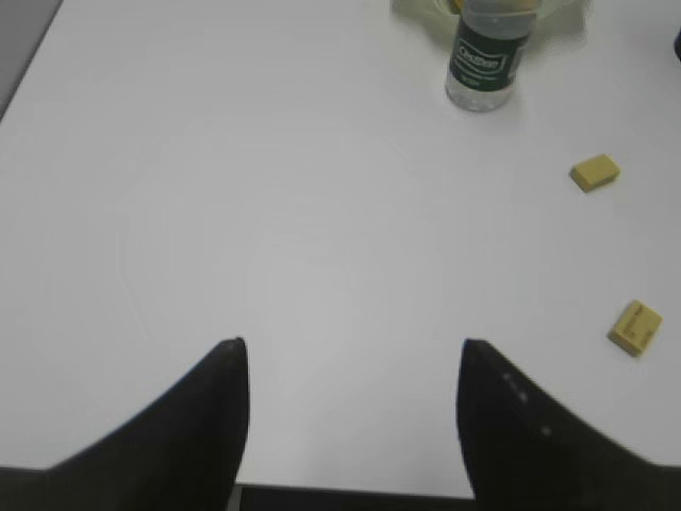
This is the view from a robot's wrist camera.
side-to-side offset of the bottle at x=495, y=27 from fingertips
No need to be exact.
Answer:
11 cm to the right
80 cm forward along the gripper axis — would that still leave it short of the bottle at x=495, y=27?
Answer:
nope
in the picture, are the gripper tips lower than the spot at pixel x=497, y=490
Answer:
nope
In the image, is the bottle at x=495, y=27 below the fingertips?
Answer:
nope
